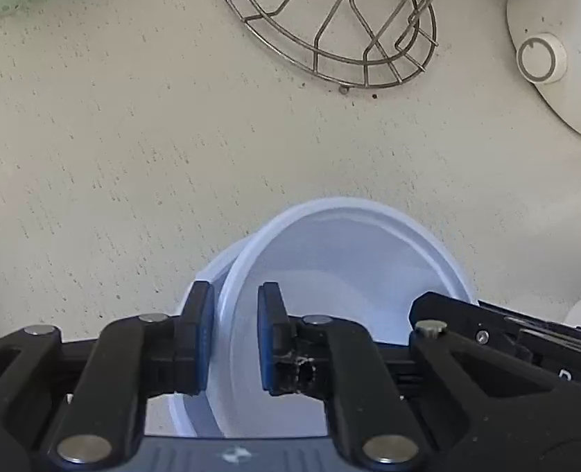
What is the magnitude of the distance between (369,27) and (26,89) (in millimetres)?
222

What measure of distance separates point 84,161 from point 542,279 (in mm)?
298

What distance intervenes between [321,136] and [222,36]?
0.266 feet

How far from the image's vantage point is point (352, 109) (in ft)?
1.00

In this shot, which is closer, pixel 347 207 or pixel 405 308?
pixel 347 207

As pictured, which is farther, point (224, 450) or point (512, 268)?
point (512, 268)

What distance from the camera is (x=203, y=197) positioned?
253 mm

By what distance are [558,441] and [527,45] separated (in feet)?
1.22

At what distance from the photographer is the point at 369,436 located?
0.07 metres

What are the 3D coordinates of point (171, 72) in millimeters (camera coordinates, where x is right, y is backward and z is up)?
(-63, -265, 87)

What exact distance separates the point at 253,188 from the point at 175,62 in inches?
3.21

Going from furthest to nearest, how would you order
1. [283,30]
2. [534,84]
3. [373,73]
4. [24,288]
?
[534,84]
[373,73]
[283,30]
[24,288]

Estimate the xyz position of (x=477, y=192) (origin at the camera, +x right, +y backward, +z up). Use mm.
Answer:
(123, -329, 26)

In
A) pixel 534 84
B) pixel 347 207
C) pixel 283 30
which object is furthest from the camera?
pixel 534 84

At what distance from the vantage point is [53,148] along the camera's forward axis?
9.01 inches

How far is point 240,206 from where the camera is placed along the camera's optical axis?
0.26 meters

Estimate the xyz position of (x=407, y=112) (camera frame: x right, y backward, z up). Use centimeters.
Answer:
(7.6, -32.4, 7.7)

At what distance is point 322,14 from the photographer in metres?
0.32

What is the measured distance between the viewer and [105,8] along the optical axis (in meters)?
0.26

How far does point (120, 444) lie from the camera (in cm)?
6.2

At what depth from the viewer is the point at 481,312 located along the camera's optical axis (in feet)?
0.58

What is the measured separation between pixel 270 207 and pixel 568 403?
207mm

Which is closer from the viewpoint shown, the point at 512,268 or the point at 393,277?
the point at 393,277
